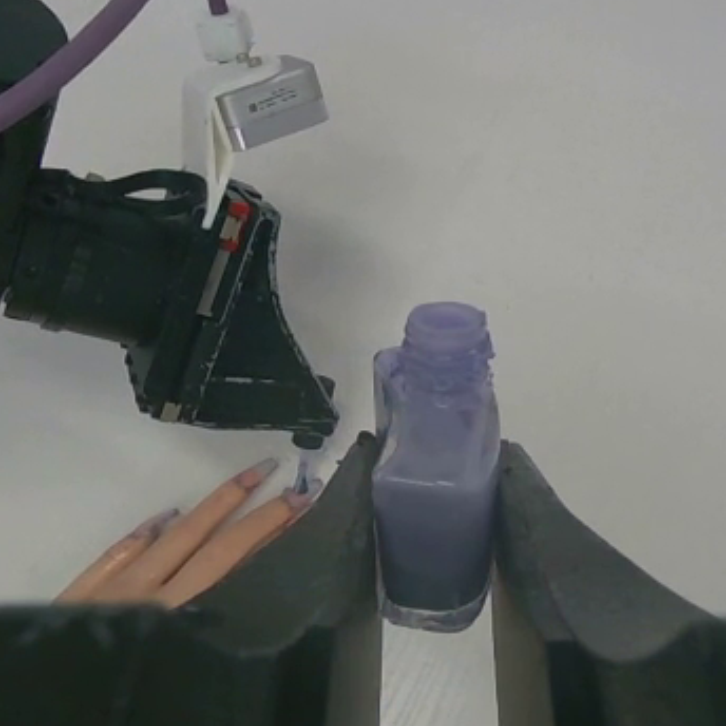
<question>What is the real-world size of the uncapped purple polish bottle at its longest?
A) 5.2 centimetres B) 2.7 centimetres</question>
<answer>A</answer>
<question>What's the camera's distance to the nails?
A) 27.5 centimetres B) 43.1 centimetres</question>
<answer>B</answer>
<question>teleop here, will the uncapped purple polish bottle fit between the pads at 3 centimetres open?
A) No B) Yes</question>
<answer>B</answer>
